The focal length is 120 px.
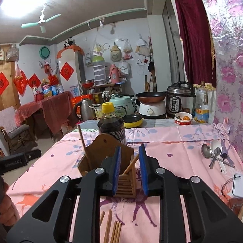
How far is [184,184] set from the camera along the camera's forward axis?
0.202 feet

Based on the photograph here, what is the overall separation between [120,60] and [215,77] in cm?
213.5

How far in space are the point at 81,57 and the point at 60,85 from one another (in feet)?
2.971

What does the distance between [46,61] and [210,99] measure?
3.450 metres

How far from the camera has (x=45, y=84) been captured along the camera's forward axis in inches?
61.44

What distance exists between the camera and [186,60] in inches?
31.82

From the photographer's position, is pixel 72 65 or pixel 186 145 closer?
pixel 186 145

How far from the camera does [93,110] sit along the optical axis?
1086mm

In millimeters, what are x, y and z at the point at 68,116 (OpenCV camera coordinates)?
(-1030, -92, 2073)

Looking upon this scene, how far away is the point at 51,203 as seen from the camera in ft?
0.158

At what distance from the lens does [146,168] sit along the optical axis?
8.2cm

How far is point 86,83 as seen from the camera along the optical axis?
207.6 centimetres

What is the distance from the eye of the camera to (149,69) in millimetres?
2149

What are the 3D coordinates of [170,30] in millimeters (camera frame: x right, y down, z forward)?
(918, -1792, 1570)

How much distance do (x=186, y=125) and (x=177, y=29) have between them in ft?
7.274

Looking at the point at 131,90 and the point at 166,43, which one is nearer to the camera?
the point at 166,43

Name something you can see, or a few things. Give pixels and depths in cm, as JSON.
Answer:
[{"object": "wooden utensil holder", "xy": [107, 149], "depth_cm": 30.2}, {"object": "dark sauce bottle", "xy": [112, 123], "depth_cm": 30.2}, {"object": "kettle", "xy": [83, 110], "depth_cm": 106.3}, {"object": "bowl", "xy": [183, 118], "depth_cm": 65.9}]
